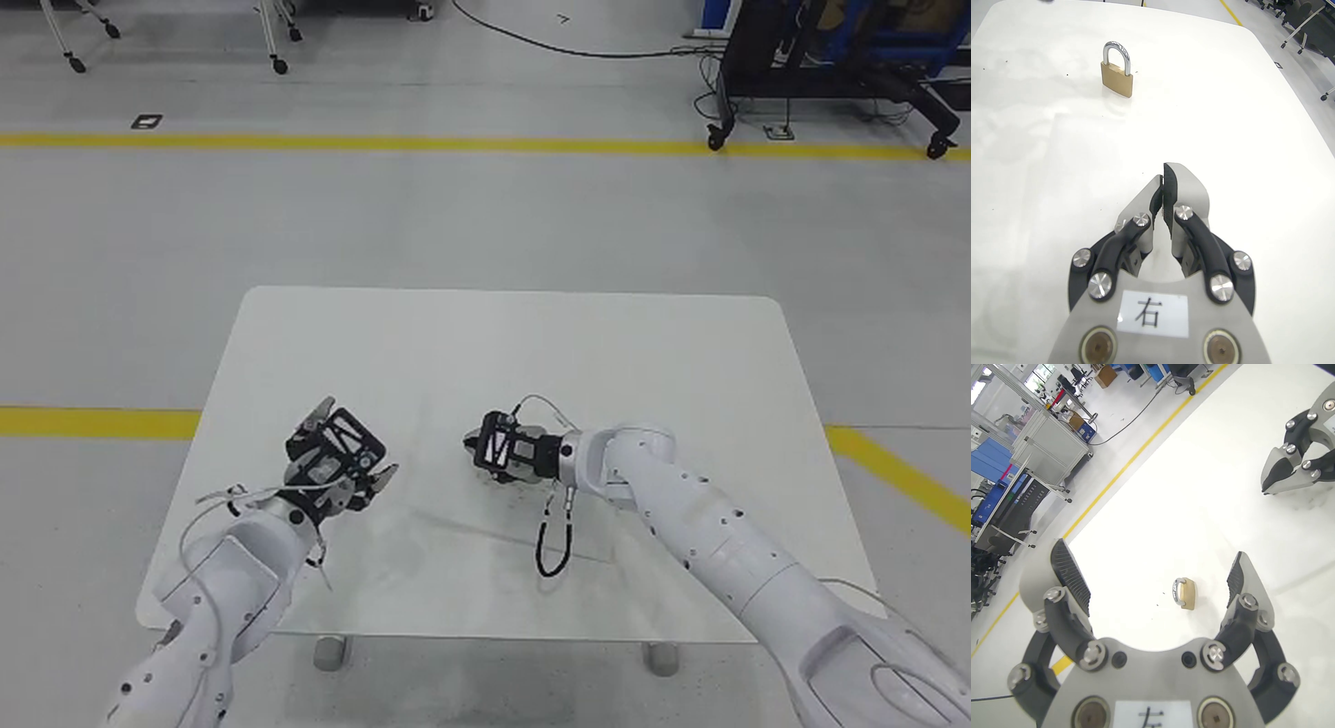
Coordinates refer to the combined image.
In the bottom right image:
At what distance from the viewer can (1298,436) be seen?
0.153m

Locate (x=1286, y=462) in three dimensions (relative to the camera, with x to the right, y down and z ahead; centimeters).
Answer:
(14.6, -9.2, 16.8)

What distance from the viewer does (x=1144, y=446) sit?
190.0 centimetres

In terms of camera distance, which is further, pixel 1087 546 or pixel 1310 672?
pixel 1087 546

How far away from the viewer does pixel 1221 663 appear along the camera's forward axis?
0.056 metres

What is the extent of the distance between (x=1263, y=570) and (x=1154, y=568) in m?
0.182

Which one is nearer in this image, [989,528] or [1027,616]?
[1027,616]

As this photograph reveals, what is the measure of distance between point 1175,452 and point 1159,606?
1.197ft

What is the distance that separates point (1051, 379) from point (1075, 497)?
5.178 metres

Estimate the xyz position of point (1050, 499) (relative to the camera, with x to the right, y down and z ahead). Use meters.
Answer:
(-1.901, -0.867, 3.061)

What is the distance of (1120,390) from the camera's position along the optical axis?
10.902 ft

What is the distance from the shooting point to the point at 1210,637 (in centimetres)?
22.8

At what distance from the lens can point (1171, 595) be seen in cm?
28.3

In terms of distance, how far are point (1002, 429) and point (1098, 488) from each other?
1.719 metres

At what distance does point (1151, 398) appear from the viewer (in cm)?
231.9

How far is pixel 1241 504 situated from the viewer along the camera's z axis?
10.57 inches

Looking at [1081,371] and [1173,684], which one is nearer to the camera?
[1173,684]

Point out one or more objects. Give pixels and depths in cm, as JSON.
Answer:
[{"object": "padlock", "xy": [1185, 593], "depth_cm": 24.3}]
